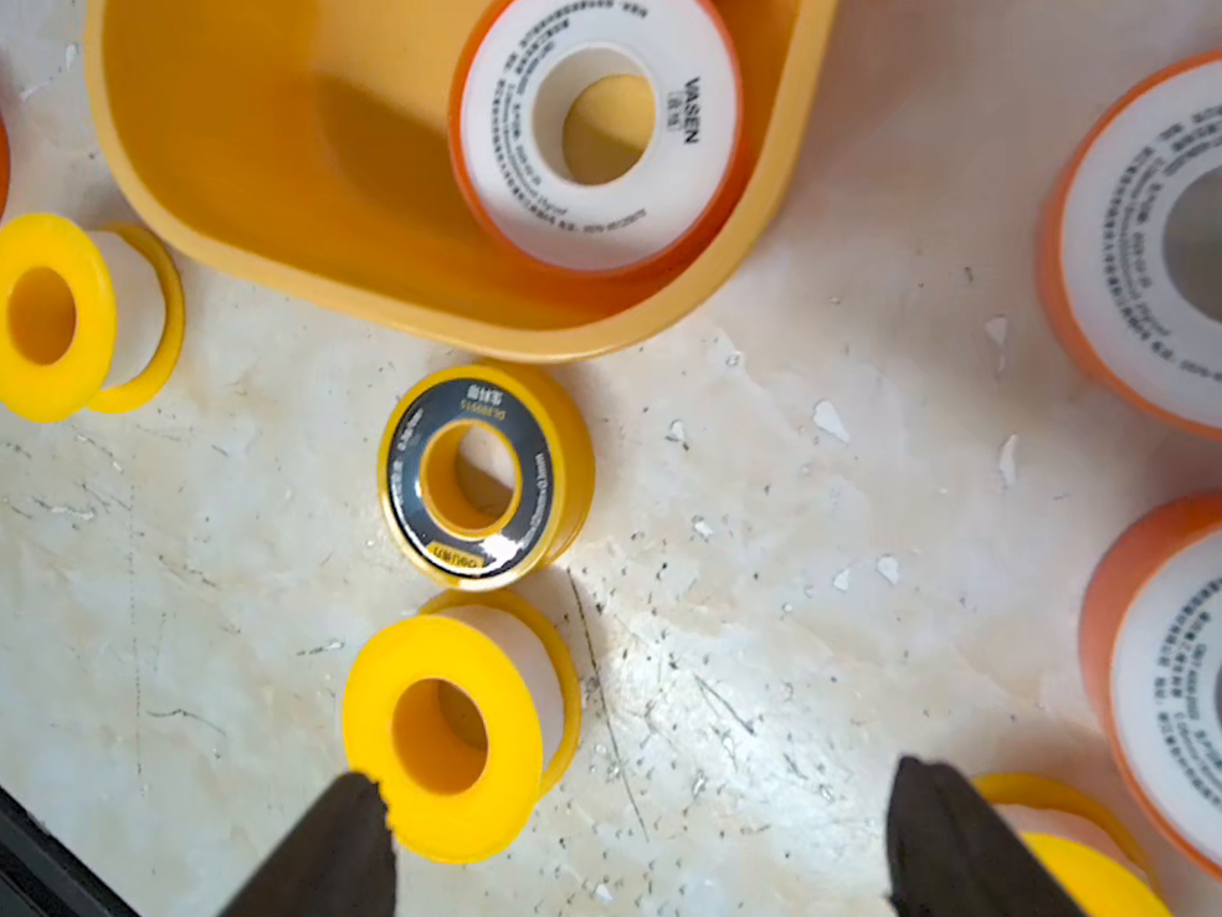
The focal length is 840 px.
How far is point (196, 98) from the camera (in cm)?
20.5
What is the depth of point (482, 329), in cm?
16.0
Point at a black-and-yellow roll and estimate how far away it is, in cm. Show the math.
Location: (476, 544)
Endpoints: (381, 475), (594, 475)
Size in pixels = 594 - 381 = 213 px
Physical size: about 5.7 cm
Depth = focal length * physical size / size in pixels = 840 * 5.7 / 213 = 22.5 cm
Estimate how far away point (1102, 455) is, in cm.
19.0
